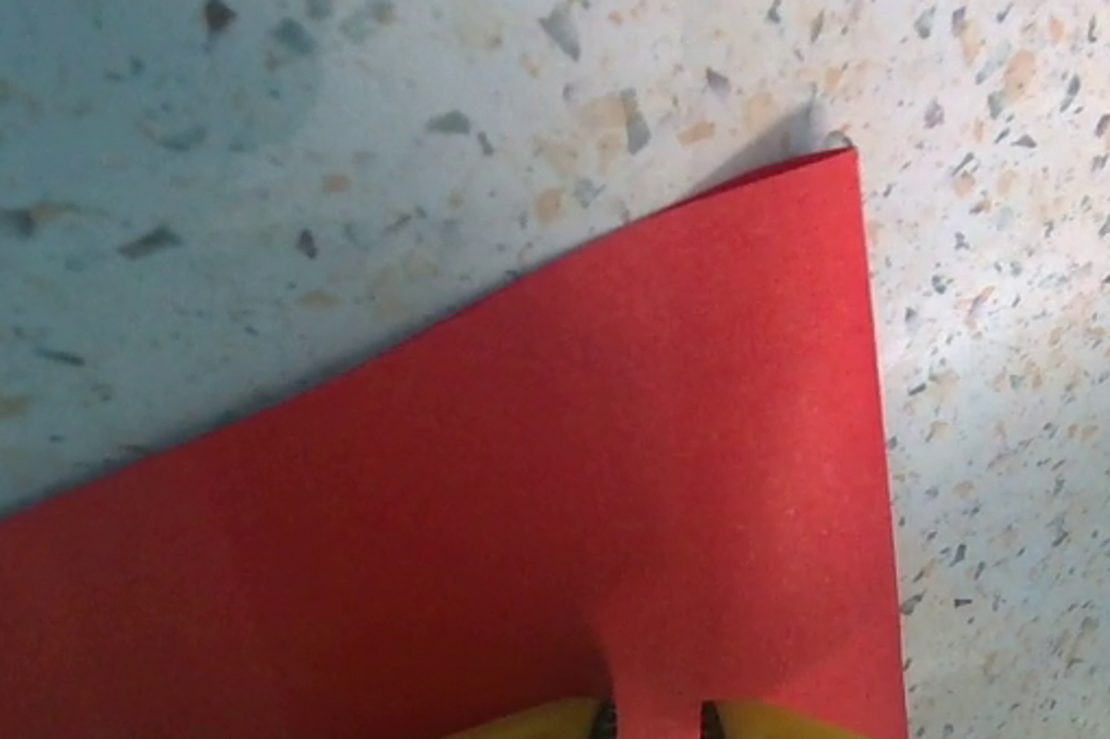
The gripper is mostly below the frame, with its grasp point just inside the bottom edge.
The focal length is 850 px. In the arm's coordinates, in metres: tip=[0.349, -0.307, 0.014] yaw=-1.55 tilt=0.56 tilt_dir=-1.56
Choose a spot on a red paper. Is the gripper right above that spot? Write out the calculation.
Red paper: pixel (607, 482)
Spot straight below the gripper: (653, 736)
Error right in the picture ≈ -0.005 m
Error up in the picture ≈ 0.034 m
Picture right, in the arm's axes = (cos(yaw), sin(yaw)) = (cos(-1.55), sin(-1.55)) = (0.021, -1.000)
Picture up, in the arm's axes = (-sin(yaw), cos(yaw)) = (1.000, 0.021)
Move = error right · picture right + error up · picture up = -0.005 · (0.021, -1.000) + 0.034 · (1.000, 0.021) = (0.034, 0.006) m
Target = tip + move = (0.349, -0.307) + (0.034, 0.006) = (0.383, -0.301) m
Distance to move = √(0.034² + 0.006²) = 0.035 m
Lined up (within 0.02 m)? 0.035 ≥ 0.02, so no
